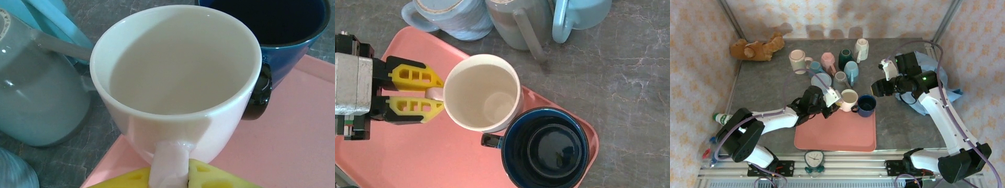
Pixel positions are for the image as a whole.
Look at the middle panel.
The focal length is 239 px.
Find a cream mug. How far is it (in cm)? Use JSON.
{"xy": [482, 93], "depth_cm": 30.9}
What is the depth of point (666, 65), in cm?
30.3
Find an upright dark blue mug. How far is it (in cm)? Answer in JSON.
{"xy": [546, 151], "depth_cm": 31.3}
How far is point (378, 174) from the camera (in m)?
0.383
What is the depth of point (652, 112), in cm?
29.8
